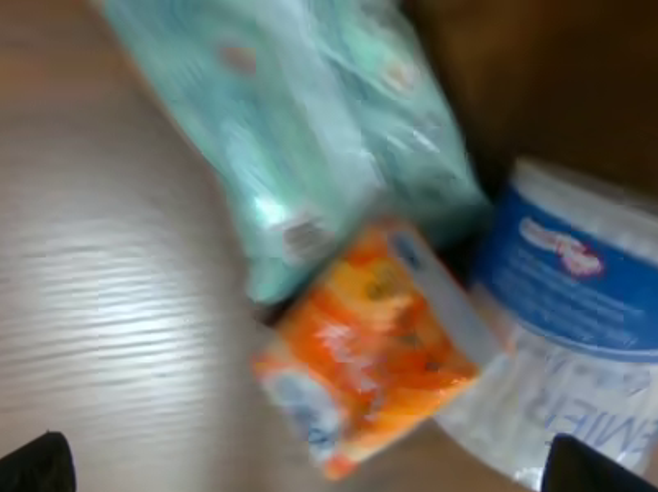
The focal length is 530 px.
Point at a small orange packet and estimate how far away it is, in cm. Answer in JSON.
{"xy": [383, 346], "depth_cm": 15.6}
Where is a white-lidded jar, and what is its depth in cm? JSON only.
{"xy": [616, 284], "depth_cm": 13.7}
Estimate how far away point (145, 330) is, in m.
0.20
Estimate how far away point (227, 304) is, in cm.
19.9
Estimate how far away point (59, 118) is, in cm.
15.9
